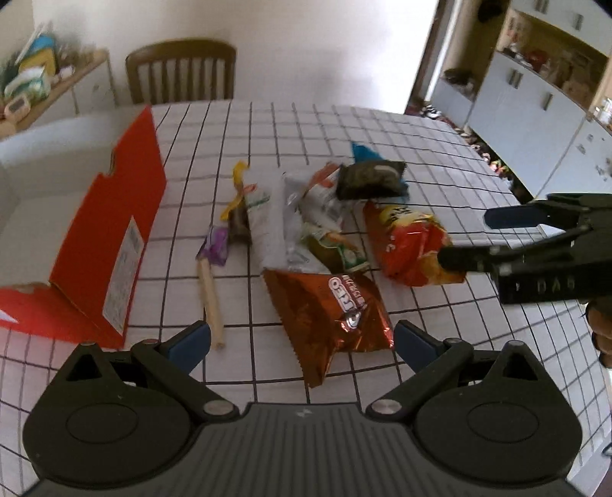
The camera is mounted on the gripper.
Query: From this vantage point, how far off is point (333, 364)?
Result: It's roughly 203 mm from the lens.
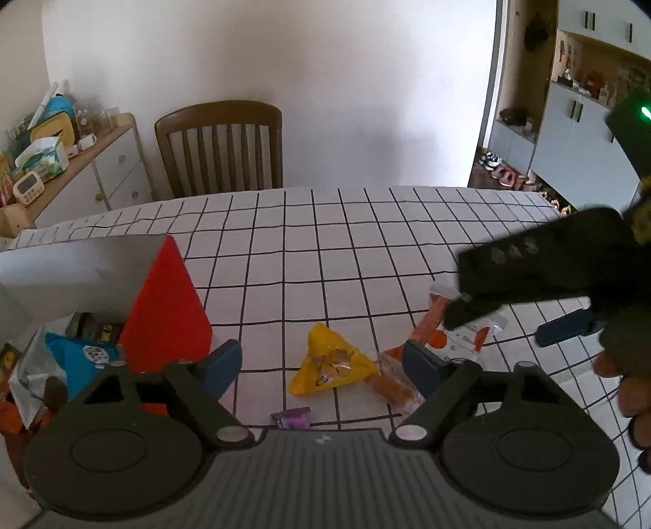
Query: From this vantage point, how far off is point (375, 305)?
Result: It's roughly 267 mm from the lens.
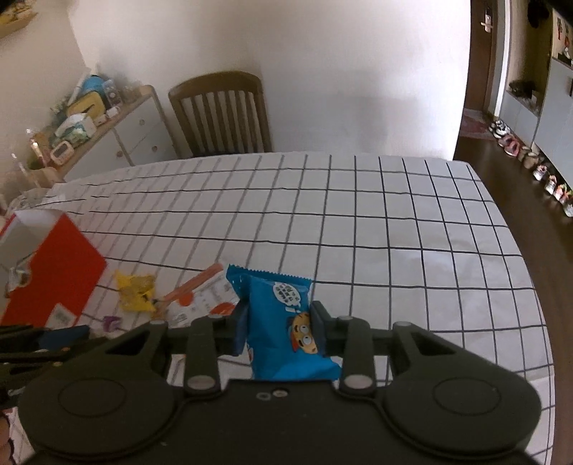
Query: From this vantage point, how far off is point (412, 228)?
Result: It's roughly 275 mm from the lens.
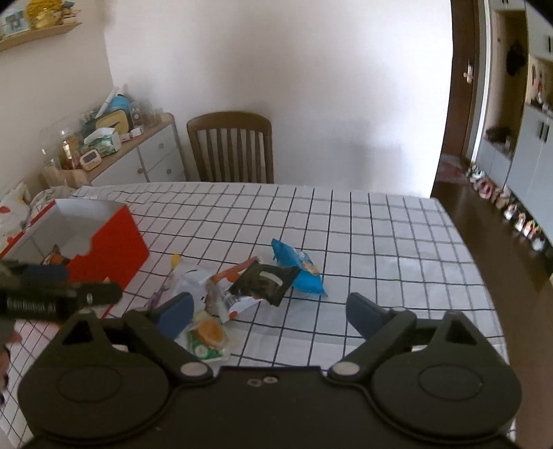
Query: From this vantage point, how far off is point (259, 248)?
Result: It's roughly 391 mm from the lens.
